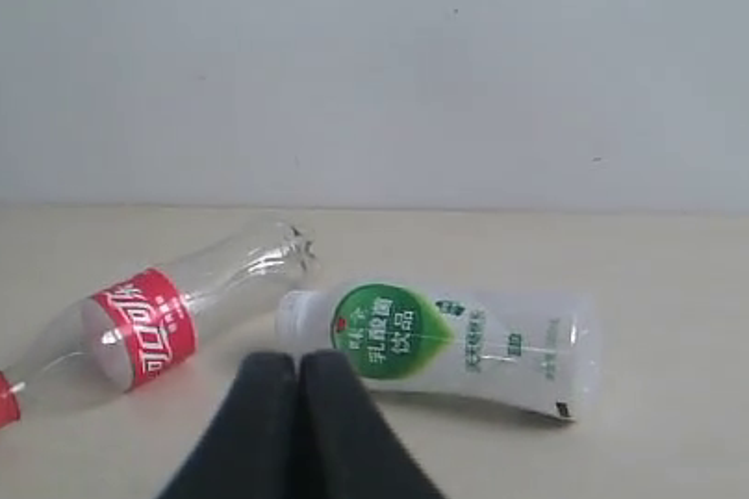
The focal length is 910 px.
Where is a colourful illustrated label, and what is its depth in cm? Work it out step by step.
Location: (143, 307)
Opposite edges: (129, 279), (169, 365)
Span in pixels = √((169 - 129)² + (365 - 279)²) = 95 px
Actual span ≈ 6.0 cm
Distance = focal length × actual span / span in pixels = 910 × 6.0 / 95 = 57.5 cm
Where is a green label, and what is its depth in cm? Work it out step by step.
Location: (388, 329)
Opposite edges: (335, 318), (442, 349)
Span in pixels = √((442 - 335)² + (349 - 318)²) = 111 px
Actual span ≈ 6.2 cm
Distance = focal length × actual span / span in pixels = 910 × 6.2 / 111 = 50.8 cm
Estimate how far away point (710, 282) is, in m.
0.585
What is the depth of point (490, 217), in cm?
73.0
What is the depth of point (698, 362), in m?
0.511
